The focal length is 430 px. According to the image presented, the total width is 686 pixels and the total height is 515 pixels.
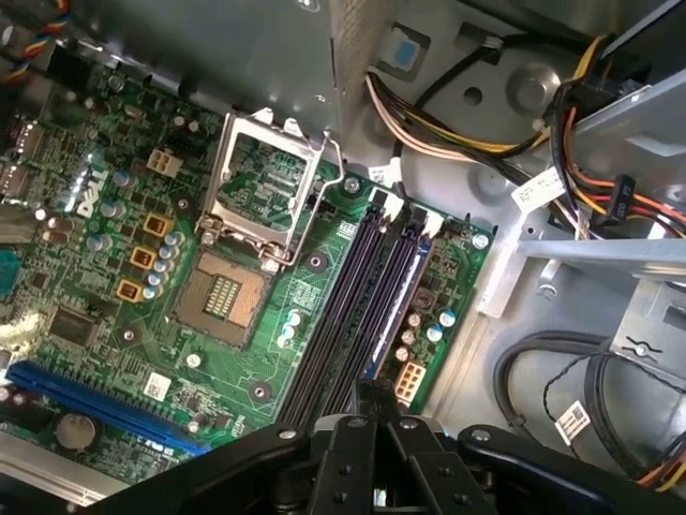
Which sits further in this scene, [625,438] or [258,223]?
[625,438]

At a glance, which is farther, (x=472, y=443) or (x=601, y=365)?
(x=601, y=365)

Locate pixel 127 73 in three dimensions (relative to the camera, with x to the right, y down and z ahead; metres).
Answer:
(-0.113, -0.098, 0.219)

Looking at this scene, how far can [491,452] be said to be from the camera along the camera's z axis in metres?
0.10

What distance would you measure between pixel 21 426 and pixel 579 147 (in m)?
0.30

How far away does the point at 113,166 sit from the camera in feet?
0.72

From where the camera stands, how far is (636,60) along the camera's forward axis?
0.515 ft

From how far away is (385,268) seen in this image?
0.706 ft

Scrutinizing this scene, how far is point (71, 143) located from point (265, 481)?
20.6 centimetres

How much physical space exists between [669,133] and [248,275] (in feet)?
0.61

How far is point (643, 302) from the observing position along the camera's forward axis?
178mm

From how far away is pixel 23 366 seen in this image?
0.22 meters

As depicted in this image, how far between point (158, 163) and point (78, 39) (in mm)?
78

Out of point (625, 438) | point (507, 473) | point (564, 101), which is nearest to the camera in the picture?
point (507, 473)

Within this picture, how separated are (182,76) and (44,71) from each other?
2.31 inches

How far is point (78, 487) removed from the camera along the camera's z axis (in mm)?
211

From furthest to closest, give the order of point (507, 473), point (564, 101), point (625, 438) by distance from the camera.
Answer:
1. point (625, 438)
2. point (564, 101)
3. point (507, 473)

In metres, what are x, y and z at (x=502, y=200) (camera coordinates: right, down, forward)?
(0.086, -0.034, 0.230)

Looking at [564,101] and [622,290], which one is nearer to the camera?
[564,101]

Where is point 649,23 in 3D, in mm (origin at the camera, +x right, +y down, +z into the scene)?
(112, -88, 154)

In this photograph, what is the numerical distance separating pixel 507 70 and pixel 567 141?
0.229ft

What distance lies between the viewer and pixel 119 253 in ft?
0.73

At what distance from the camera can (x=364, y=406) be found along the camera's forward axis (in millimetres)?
134
